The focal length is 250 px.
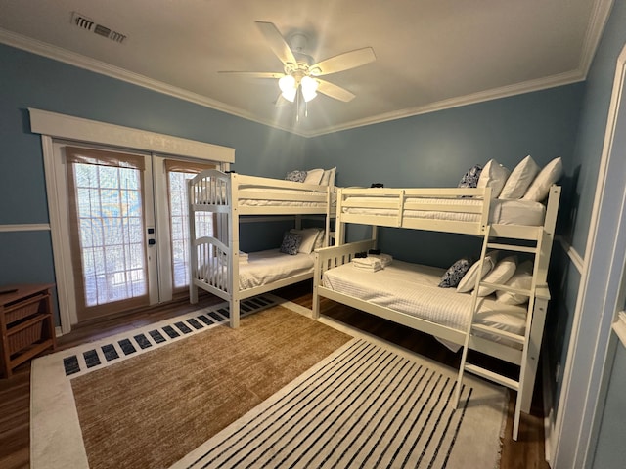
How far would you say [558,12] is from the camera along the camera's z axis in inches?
63.5

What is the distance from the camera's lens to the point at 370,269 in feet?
9.66

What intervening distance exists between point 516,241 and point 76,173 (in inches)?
185

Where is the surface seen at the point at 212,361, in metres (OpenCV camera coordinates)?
(-0.86, 1.08, 2.13)

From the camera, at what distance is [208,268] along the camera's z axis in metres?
3.05

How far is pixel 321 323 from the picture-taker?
9.25 ft

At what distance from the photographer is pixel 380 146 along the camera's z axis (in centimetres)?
377

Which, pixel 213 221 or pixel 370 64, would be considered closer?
pixel 370 64

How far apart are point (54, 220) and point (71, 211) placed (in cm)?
19

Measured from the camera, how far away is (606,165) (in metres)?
1.15

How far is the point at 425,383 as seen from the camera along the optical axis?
76.5 inches

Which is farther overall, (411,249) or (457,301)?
(411,249)

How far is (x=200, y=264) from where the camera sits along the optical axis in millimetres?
3205

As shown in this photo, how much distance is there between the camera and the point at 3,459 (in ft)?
4.31

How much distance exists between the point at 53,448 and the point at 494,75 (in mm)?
4343

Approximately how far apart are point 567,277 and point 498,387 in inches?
39.3

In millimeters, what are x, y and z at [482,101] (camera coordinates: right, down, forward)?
(1954, -1537, 2871)

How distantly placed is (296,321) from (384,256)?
1.41 meters

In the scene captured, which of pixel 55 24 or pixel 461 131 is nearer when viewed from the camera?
pixel 55 24

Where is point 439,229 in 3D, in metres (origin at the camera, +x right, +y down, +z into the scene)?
(1.19, -0.05, 2.34)

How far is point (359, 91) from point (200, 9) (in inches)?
70.2

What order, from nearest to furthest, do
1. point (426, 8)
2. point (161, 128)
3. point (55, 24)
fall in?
point (426, 8) < point (55, 24) < point (161, 128)

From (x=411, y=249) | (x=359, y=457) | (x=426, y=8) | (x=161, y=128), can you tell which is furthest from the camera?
(x=411, y=249)
